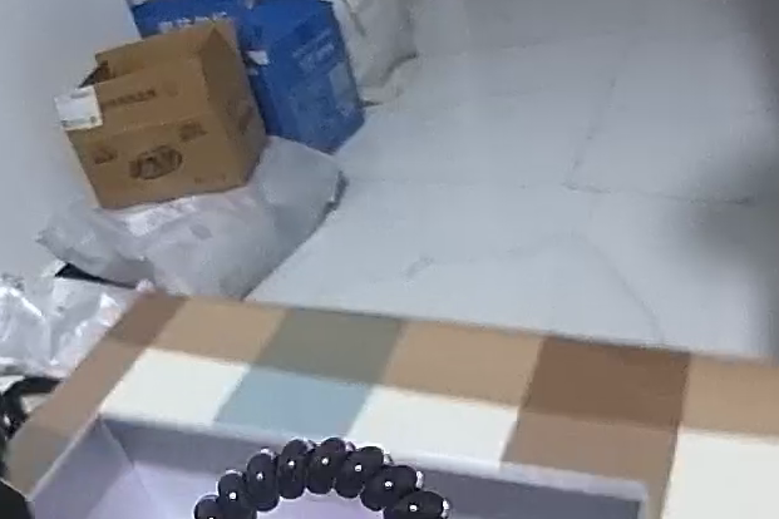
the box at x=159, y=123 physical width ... 29 cm
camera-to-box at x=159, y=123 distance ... 108 cm
